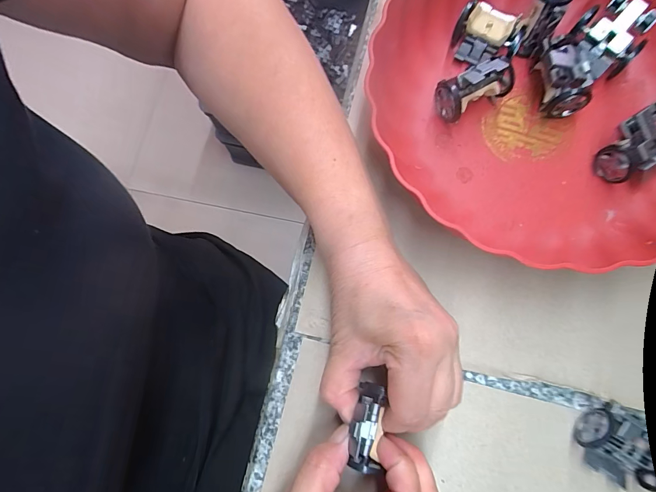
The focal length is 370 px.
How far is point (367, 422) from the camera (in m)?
0.204
